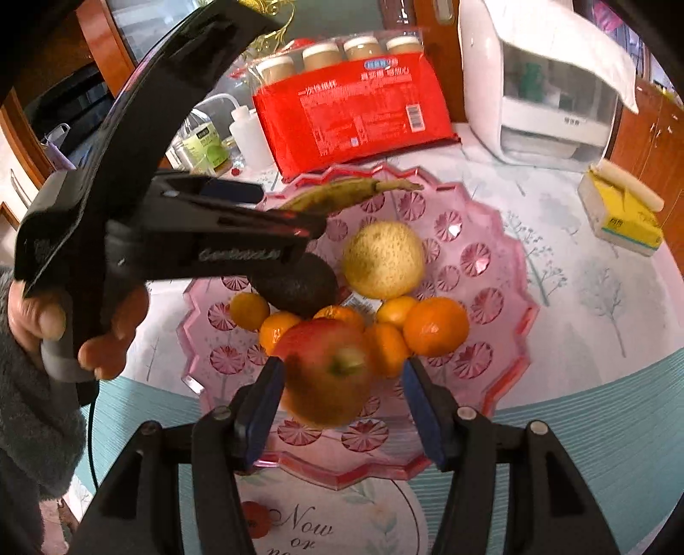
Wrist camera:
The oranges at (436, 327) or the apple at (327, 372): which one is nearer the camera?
the apple
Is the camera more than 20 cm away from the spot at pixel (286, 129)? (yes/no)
yes
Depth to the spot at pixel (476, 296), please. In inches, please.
~7.0 in
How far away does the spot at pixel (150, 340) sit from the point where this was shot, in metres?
~0.277 m
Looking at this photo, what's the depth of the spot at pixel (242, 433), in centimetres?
~7.0 cm
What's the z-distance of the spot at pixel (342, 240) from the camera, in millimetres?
~266 mm
